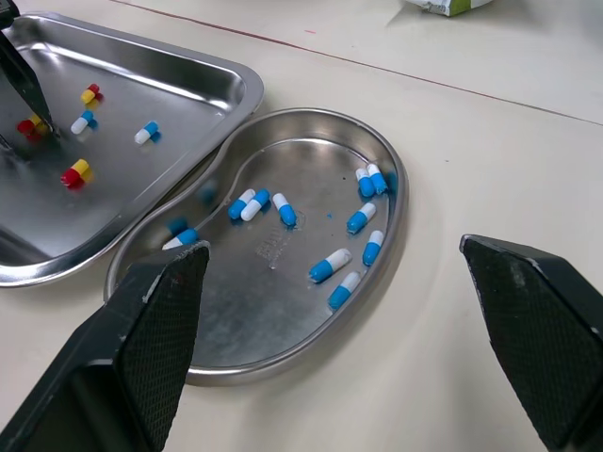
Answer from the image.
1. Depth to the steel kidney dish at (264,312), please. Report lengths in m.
0.174 meters
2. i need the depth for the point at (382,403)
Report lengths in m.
0.143 meters
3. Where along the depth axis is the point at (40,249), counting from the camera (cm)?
20.4 centimeters
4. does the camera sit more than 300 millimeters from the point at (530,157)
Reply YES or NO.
NO
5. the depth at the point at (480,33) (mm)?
332 millimeters
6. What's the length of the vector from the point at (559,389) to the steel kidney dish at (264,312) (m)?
0.127 meters
